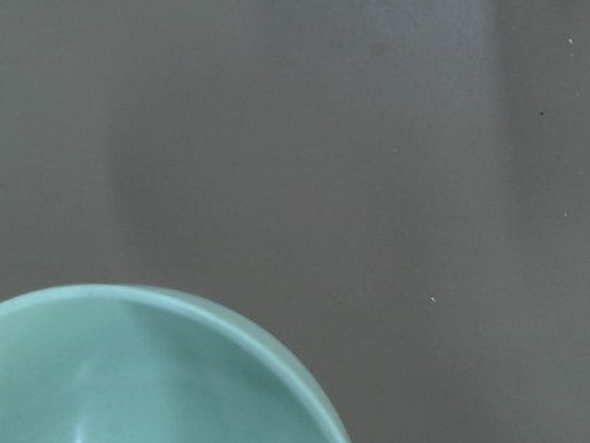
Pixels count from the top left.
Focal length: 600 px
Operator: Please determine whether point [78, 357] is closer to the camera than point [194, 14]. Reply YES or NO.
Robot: YES
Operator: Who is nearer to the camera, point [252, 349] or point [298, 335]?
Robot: point [252, 349]
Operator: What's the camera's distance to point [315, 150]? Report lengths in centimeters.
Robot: 37.0
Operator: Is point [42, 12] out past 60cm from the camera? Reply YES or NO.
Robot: NO
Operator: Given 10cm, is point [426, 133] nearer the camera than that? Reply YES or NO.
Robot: NO
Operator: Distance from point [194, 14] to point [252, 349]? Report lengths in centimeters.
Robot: 26.2
